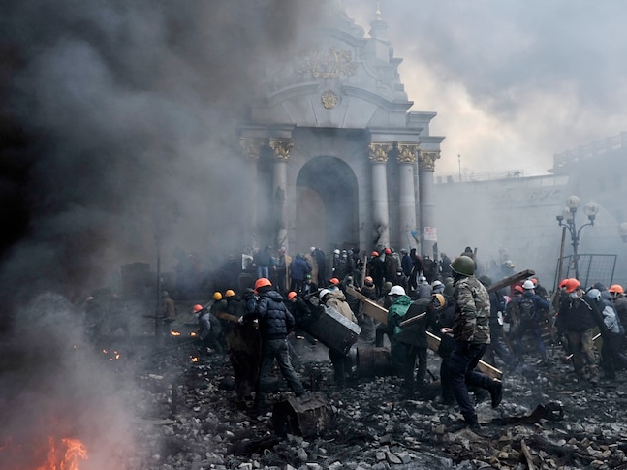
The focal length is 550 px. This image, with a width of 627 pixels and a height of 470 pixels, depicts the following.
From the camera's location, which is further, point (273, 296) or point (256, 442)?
point (273, 296)

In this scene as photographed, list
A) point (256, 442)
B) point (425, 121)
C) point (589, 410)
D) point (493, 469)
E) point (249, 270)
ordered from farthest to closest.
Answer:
point (425, 121)
point (249, 270)
point (589, 410)
point (256, 442)
point (493, 469)

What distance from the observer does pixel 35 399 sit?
573cm

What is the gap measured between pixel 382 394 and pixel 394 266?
937cm

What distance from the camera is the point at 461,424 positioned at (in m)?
7.05

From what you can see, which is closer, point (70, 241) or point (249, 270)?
point (70, 241)

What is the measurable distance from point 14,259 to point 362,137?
20.8m

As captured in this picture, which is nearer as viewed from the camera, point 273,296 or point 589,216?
point 273,296

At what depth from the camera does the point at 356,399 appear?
8.87m

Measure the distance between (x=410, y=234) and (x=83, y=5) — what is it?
63.5ft

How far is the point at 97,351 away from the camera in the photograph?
9.31m

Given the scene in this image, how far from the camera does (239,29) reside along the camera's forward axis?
864 centimetres

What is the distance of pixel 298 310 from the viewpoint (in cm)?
971

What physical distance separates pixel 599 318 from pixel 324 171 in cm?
1812

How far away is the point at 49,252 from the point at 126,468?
2517 mm

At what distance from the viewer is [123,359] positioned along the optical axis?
11832 millimetres

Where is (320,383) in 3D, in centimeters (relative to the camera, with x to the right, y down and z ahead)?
(12, 266, 996)

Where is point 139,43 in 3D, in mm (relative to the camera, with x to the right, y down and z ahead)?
(-2314, -2545, 7310)

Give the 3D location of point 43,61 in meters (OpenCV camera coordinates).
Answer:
(-3.11, -1.99, 6.32)

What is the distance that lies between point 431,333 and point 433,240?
16.3 meters

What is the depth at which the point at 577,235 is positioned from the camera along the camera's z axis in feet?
63.6

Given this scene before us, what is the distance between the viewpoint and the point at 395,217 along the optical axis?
25.2 m

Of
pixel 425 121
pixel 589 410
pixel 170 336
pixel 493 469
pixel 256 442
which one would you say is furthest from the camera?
pixel 425 121
